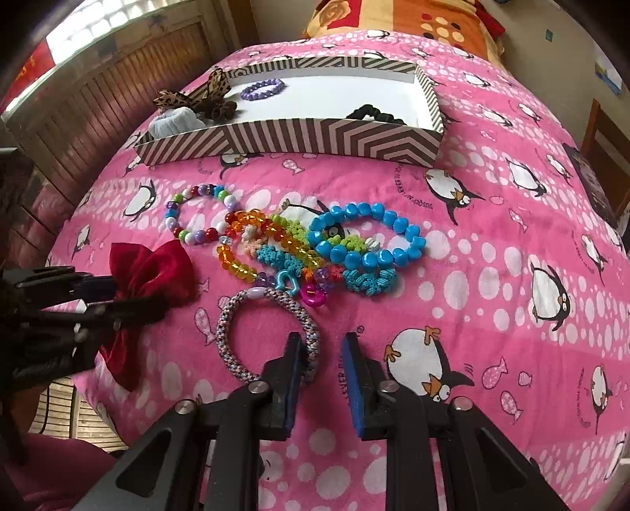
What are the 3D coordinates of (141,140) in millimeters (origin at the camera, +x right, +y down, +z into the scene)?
(-217, -171, 205)

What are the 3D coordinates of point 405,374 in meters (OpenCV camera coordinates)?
(0.046, 0.049, 0.112)

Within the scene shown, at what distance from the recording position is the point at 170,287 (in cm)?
13.4

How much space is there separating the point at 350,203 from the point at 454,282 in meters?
0.083

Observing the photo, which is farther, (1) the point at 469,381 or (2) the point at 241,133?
(2) the point at 241,133

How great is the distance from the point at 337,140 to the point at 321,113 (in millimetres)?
89

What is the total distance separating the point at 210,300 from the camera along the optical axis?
0.141 m

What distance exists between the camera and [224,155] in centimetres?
20.7

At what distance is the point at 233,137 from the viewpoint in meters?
0.180

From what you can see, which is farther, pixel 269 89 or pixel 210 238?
pixel 269 89

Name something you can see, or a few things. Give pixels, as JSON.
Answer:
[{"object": "blue bead bracelet", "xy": [390, 218]}]

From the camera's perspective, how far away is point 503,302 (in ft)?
0.394

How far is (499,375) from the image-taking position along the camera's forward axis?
0.337 ft

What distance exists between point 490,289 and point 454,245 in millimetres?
37

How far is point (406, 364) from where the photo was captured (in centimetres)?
11.5

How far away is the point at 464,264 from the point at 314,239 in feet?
0.317

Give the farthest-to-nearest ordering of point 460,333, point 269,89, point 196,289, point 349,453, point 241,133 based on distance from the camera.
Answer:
point 269,89, point 241,133, point 196,289, point 460,333, point 349,453

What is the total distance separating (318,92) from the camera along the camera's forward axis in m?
0.247
